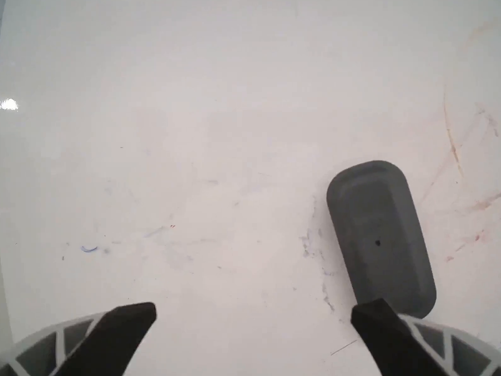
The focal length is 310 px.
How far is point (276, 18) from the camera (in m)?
0.232
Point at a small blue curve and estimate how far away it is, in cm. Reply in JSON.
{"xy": [89, 250], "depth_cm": 30.3}
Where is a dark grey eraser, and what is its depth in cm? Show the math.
Position in the image: (381, 234)
Endpoints: (342, 255), (421, 231)
Span in pixels = sqrt((421 - 342)^2 + (255 - 231)^2) = 83 px
Physical span: about 5.9 cm
Depth = focal length * physical span / span in pixels = 310 * 5.9 / 83 = 22.0 cm
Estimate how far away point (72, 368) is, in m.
0.069
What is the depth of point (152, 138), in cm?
27.1
